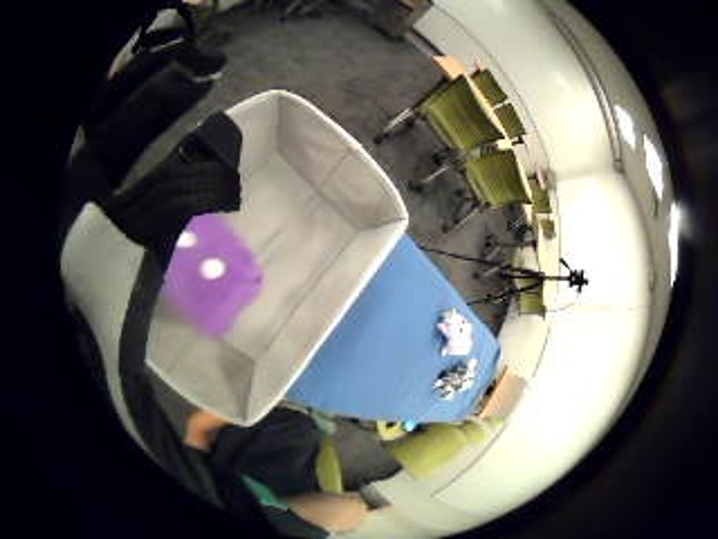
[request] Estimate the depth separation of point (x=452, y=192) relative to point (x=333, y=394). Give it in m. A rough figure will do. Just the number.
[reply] 1.2
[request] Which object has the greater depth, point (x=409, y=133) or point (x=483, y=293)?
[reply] point (x=483, y=293)
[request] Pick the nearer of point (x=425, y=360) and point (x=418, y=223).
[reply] point (x=425, y=360)
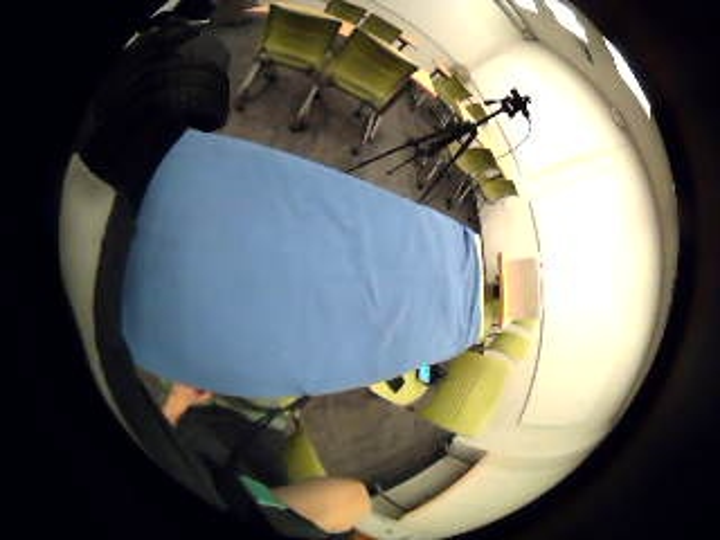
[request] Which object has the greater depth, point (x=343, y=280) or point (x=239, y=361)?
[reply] point (x=343, y=280)
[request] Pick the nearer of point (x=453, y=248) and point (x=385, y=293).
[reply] point (x=385, y=293)
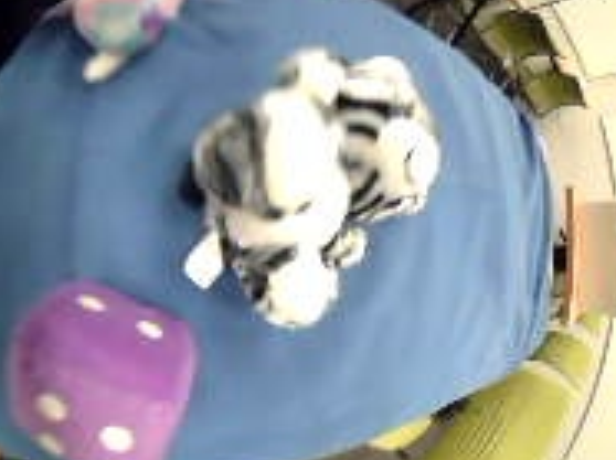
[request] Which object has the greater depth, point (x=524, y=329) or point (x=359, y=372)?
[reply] point (x=524, y=329)
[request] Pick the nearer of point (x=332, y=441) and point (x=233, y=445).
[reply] point (x=233, y=445)
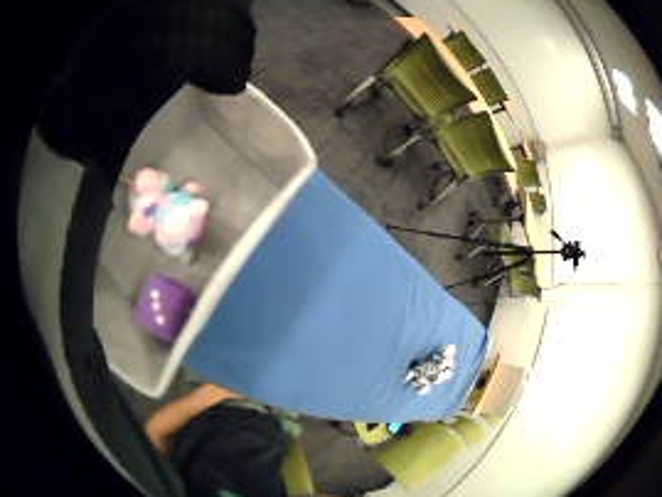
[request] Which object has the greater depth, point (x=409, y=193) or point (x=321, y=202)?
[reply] point (x=409, y=193)
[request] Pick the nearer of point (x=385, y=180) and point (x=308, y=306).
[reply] point (x=308, y=306)
